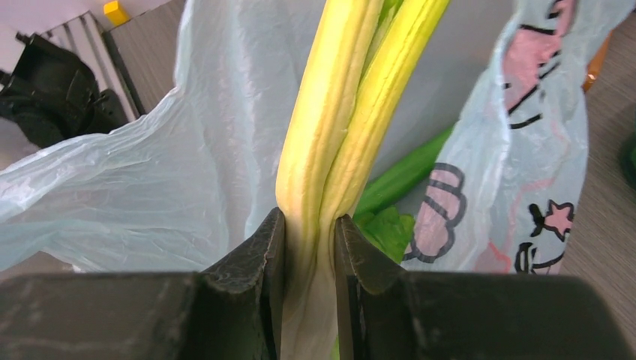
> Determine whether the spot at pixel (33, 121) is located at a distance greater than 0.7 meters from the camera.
no
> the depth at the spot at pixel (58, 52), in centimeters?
31.6 centimeters
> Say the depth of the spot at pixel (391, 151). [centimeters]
37.3 centimeters
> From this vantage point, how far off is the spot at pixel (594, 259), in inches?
11.8 inches
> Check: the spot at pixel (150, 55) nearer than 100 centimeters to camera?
yes
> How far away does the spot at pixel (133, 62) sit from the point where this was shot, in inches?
19.8 inches
